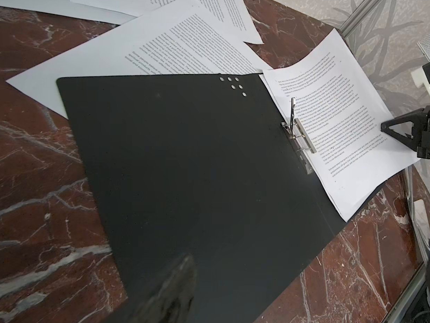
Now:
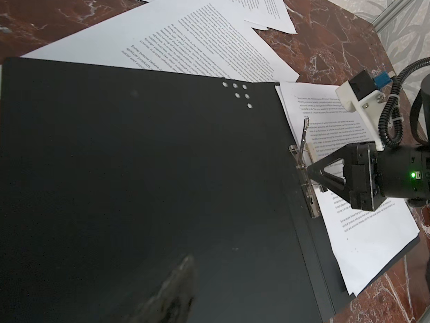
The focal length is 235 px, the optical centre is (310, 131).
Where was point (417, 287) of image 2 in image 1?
[392, 274]
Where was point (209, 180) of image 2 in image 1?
[180, 191]
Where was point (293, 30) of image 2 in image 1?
[259, 41]
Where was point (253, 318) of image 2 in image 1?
[230, 318]
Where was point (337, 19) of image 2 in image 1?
[304, 26]
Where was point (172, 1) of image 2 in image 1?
[134, 20]
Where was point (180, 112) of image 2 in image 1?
[147, 128]
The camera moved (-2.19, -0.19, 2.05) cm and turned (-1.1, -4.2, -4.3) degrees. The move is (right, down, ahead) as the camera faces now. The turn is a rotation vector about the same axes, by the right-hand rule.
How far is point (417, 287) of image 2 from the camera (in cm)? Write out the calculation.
Same point in image 1: (392, 274)
Lens distortion: small, but non-square pixels can throw off triangulation
Depth by eye: about 40.3 cm
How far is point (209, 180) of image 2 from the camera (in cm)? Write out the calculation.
Same point in image 1: (180, 191)
Lens distortion: small
With the camera's turn undone = (180, 191) rotated by (1.1, 4.2, 4.3) degrees = (198, 175)
Shift in x = 198 - 209 = -11 px
Pixels from centre = 198 - 310 = -112 px
Depth = (focal length * move right - pixels from centre * move ahead) / shift = (235 * (-2.19) - (-112) * 2.05) / (-11) = (-514.65 - (-229.6)) / (-11) = -285.05 / (-11) = 25.9 cm
